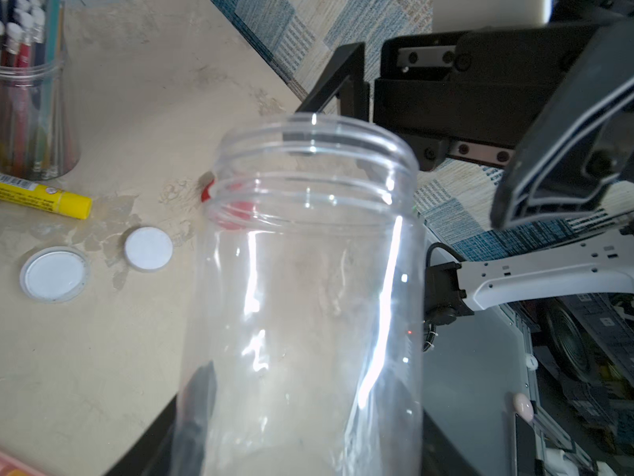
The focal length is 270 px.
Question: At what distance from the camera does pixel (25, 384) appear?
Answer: Somewhere near 22.4 centimetres.

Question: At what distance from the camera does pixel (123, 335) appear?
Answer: Somewhere near 27.8 centimetres.

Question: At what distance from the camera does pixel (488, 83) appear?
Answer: Somewhere near 13.1 centimetres.

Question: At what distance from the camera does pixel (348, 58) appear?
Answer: Somewhere near 14.4 centimetres.

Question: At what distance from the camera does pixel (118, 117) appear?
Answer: Somewhere near 34.9 centimetres.

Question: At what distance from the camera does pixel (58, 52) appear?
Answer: Somewhere near 18.8 centimetres.

